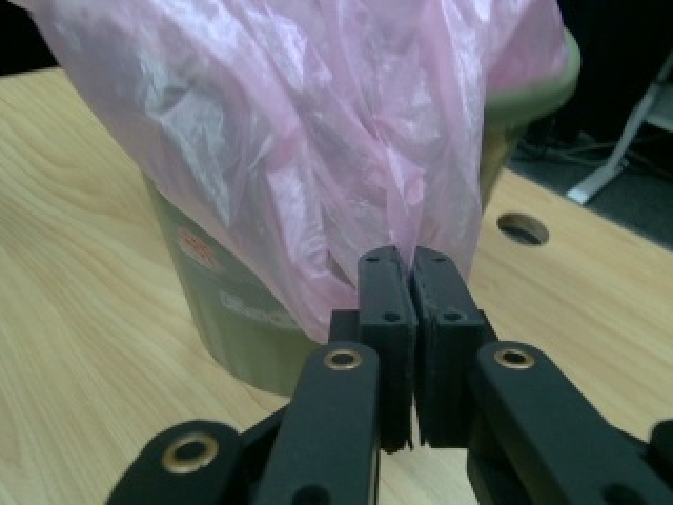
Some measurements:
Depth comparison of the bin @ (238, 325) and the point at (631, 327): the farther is the point at (631, 327).
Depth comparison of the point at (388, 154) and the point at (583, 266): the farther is the point at (583, 266).
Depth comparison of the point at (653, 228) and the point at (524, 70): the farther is the point at (653, 228).
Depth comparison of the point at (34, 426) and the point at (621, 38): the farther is the point at (621, 38).
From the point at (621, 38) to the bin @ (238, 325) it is 1.738 m.
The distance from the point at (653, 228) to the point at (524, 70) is 1.700 m.
